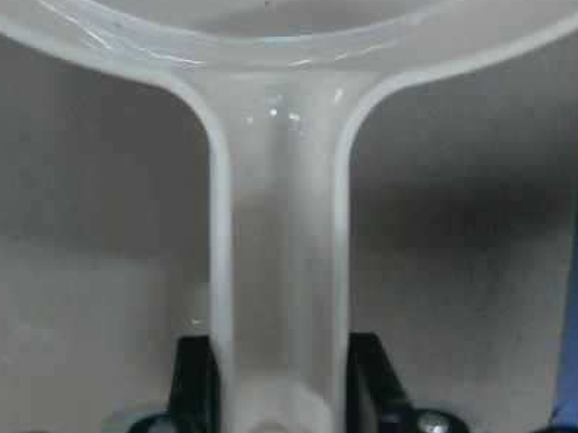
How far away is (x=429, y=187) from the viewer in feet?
0.734

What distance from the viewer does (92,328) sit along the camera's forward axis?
21.7 centimetres

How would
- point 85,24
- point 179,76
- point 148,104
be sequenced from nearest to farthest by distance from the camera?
point 179,76, point 85,24, point 148,104

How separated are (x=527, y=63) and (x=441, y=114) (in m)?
0.031

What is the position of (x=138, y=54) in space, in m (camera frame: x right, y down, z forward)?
(-0.038, -0.041, 0.168)

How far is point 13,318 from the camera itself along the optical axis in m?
0.214

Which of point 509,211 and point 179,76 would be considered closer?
point 179,76

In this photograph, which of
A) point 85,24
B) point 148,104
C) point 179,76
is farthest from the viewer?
point 148,104

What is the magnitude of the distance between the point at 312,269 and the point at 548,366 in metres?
0.124

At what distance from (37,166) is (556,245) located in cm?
17.0

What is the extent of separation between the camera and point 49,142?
20.9 cm

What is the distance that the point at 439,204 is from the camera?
8.85 inches

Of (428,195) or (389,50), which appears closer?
(389,50)

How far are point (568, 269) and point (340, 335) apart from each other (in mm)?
119

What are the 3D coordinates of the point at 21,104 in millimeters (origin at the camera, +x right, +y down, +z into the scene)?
(-84, -35, 207)

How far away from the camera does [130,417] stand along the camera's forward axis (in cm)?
11.0

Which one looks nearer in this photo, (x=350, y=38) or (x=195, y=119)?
(x=350, y=38)

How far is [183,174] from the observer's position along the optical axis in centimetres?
21.4

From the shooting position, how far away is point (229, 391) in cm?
14.3

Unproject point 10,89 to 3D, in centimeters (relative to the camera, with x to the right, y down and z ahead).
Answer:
(-8.7, -4.0, 20.6)

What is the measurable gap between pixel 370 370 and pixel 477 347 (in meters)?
0.110

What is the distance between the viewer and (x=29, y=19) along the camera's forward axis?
0.146m

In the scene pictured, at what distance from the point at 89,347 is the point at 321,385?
0.331 feet
